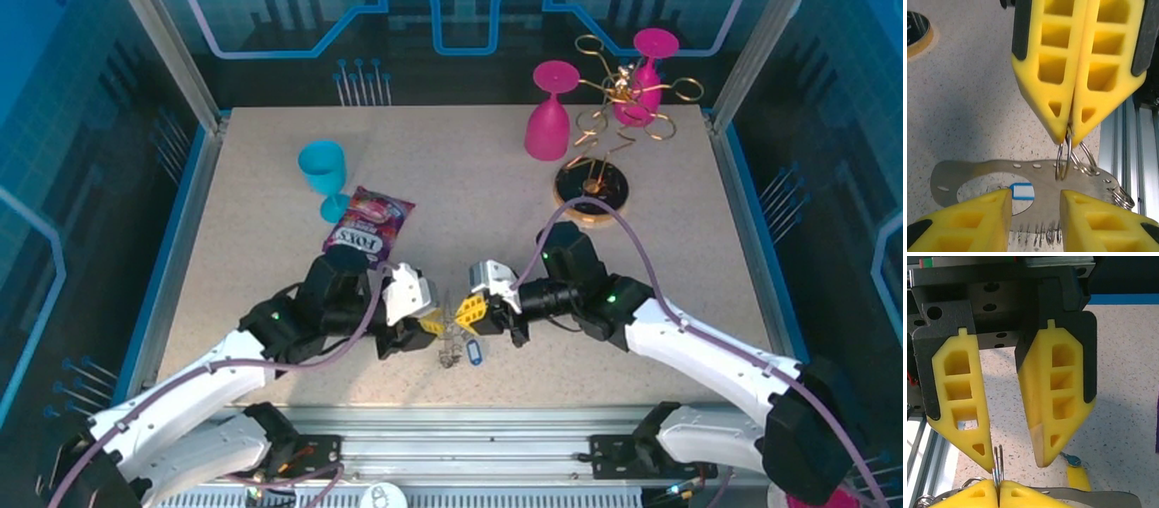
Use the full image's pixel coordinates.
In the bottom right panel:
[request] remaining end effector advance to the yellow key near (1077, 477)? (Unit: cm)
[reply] 16.0
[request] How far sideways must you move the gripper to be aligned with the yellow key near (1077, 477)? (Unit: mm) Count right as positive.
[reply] 94
